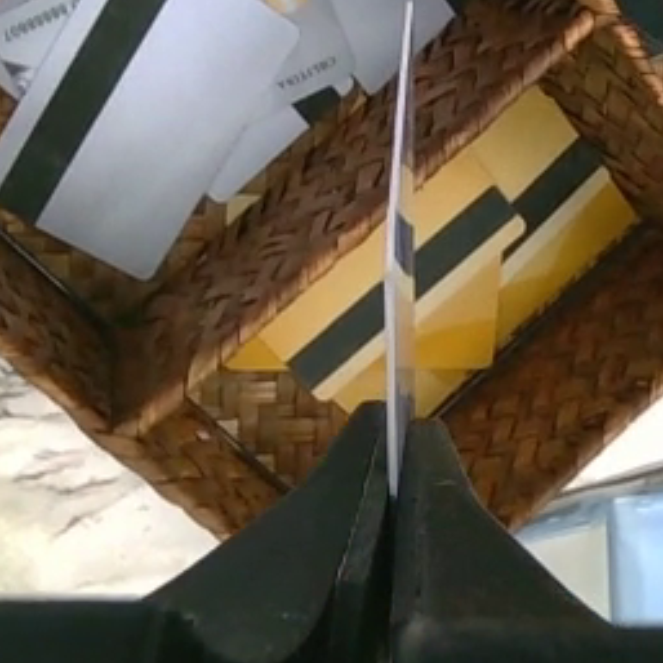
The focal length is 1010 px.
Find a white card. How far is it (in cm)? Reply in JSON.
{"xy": [158, 70], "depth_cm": 27.5}
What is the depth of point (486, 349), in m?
0.33
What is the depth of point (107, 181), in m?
0.28
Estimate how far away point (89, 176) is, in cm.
27.9
